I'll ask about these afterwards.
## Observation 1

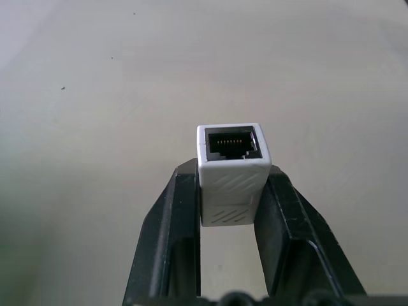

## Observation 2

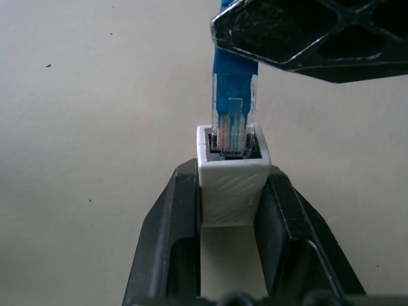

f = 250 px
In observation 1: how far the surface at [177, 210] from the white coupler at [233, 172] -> Roughly 19 millimeters
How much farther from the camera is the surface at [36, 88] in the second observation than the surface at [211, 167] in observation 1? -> 54 millimeters
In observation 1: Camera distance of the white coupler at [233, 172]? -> Roughly 73 millimeters
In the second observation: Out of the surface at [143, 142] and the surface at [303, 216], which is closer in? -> The surface at [303, 216]
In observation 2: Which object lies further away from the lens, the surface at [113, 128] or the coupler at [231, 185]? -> The surface at [113, 128]
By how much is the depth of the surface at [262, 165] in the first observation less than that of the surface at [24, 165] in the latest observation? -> 34 millimeters
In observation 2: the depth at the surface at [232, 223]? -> Roughly 84 millimeters
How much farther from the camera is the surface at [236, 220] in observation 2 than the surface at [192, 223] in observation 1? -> 21 millimeters
